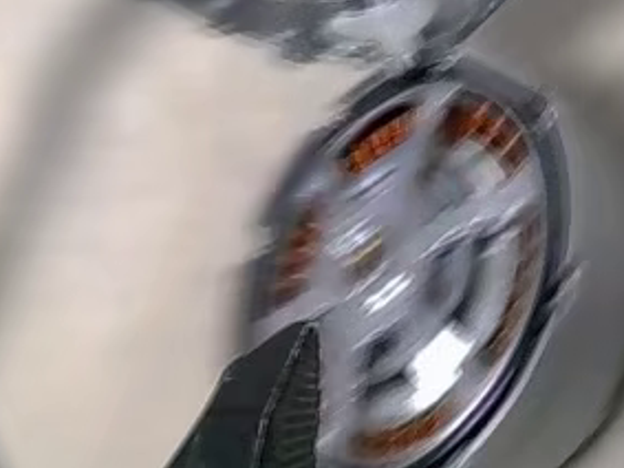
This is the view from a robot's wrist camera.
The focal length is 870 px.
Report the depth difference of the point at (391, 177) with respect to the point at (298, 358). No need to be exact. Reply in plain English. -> Measured from the camera, the point at (391, 177) sits behind the point at (298, 358) by 8 centimetres.
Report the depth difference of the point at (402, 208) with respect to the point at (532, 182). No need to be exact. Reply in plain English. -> Measured from the camera, the point at (402, 208) sits behind the point at (532, 182) by 2 centimetres.
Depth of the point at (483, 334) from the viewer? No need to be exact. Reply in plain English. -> The camera sees the point at (483, 334) at a depth of 14 centimetres.
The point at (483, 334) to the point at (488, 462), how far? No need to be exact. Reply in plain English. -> The vector from the point at (483, 334) to the point at (488, 462) has a length of 2 centimetres.
